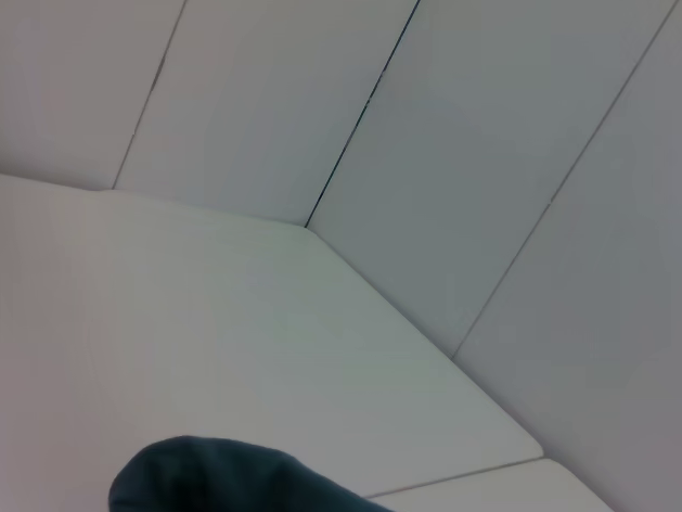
Q1. In terms of distance from the camera, does the spot at pixel (383, 142) exceed the spot at pixel (503, 222)?
A1. yes

Q2. Quick one: the spot at pixel (479, 165) or the spot at pixel (84, 259), which is farther out from the camera?
A2. the spot at pixel (479, 165)

Q3. Estimate the real-world distance between the spot at pixel (589, 333) and the spot at pixel (383, 142).
A3. approx. 46.7 cm

Q4. Say the depth of the spot at pixel (272, 359).
A4. approx. 74.6 cm

